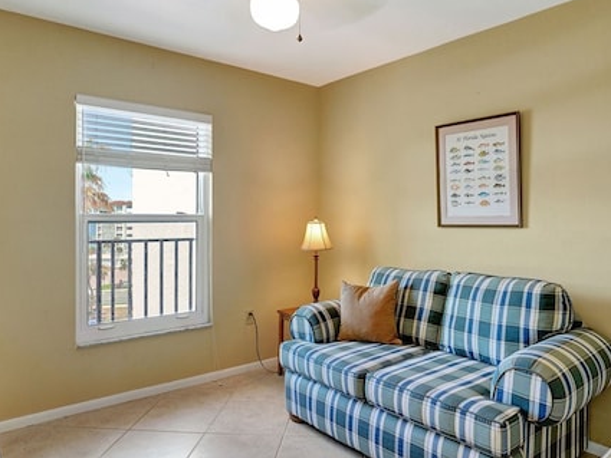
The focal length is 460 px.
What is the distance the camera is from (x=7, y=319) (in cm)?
283

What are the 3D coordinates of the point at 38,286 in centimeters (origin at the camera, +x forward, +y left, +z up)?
(294, 163, -36)

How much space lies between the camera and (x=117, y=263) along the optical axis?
3.28 metres

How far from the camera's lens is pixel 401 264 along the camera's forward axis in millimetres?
3447

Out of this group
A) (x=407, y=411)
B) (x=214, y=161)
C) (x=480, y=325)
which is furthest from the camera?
(x=214, y=161)

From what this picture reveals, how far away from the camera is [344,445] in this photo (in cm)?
250

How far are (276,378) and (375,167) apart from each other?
1.89 m

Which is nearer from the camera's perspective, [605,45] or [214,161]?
[605,45]

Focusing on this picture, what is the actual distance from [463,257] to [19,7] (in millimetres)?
3068

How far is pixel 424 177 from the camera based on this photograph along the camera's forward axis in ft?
10.8

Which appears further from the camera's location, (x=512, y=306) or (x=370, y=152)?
(x=370, y=152)

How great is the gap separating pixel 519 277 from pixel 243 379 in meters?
2.23

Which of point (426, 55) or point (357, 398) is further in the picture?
point (426, 55)

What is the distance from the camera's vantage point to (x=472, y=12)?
8.78 feet

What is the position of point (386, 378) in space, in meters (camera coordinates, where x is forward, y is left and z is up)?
(2.20, -0.40, -0.74)

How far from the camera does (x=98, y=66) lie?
3173mm

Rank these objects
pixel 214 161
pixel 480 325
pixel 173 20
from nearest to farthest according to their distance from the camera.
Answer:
pixel 480 325 < pixel 173 20 < pixel 214 161

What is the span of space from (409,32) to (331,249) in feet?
6.13

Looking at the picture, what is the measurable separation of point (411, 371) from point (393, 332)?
552 millimetres

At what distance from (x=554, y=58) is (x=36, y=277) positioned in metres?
3.33

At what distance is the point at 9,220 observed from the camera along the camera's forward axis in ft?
9.37

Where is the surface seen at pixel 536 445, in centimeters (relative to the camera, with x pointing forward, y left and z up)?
(185, -100, -94)

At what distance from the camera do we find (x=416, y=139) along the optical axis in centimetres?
336
